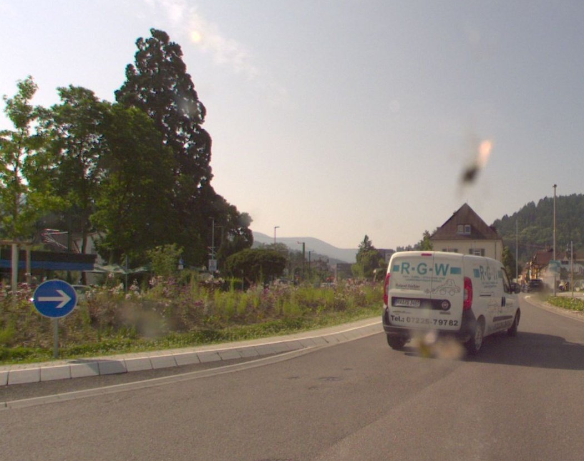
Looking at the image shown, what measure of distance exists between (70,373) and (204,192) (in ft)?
180

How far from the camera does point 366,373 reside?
7.97m

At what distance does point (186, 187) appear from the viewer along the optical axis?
176ft

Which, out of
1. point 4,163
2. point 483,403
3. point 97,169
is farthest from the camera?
point 97,169

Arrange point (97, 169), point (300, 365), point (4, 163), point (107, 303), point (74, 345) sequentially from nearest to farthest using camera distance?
point (300, 365)
point (74, 345)
point (107, 303)
point (4, 163)
point (97, 169)

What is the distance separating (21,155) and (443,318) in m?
13.6

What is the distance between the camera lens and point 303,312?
16.1 metres

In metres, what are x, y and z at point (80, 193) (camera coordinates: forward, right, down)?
(49.59, -15.89, -2.61)

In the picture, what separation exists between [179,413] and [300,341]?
4.36 meters

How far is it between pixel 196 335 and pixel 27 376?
410cm

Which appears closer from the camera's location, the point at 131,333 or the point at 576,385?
the point at 576,385

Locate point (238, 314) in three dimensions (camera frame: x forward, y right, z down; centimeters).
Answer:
(1475, -124, 219)

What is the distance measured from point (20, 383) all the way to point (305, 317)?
831 cm

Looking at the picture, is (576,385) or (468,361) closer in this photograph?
(576,385)

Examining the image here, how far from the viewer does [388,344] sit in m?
9.68

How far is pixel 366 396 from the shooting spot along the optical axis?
647 cm

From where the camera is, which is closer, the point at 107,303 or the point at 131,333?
the point at 131,333

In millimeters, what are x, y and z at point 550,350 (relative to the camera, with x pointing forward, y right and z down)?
(9185, 4840, 2221)

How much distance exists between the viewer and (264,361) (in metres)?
9.20

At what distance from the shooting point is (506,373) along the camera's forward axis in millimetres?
7352

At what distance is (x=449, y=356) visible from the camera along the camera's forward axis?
29.0 feet

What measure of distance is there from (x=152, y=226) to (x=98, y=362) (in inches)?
1652

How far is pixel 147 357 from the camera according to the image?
917cm
